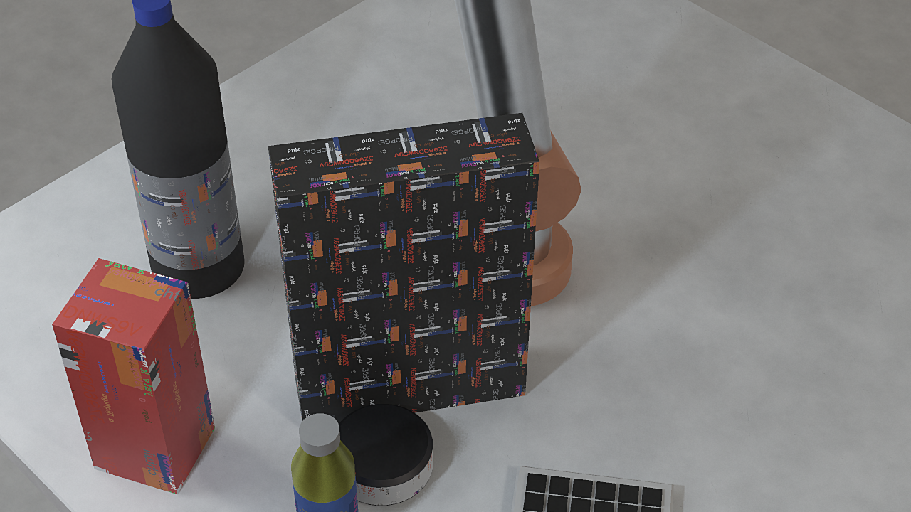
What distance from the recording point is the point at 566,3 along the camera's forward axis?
1.706 metres

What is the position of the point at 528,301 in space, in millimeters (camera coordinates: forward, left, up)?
(1227, -60, -37)

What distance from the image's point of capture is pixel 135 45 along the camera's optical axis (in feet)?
3.989

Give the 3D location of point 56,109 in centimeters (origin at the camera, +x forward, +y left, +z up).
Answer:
(278.0, 73.9, 27.2)

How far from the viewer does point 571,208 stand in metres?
1.322

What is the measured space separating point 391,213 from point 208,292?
1.092 ft

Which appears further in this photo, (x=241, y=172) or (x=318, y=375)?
(x=241, y=172)

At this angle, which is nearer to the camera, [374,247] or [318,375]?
[374,247]

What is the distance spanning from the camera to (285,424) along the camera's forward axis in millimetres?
1297

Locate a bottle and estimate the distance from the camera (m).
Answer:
(323, 468), 1.117 m

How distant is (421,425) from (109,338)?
0.914 feet

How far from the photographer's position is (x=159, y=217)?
132.3 cm

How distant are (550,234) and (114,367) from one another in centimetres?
43.1

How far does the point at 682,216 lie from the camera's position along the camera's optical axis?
4.832ft

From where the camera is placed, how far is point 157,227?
1334 millimetres

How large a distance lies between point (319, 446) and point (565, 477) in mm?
240

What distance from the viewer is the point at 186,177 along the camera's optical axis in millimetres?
1285

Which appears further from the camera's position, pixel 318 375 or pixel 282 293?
pixel 282 293
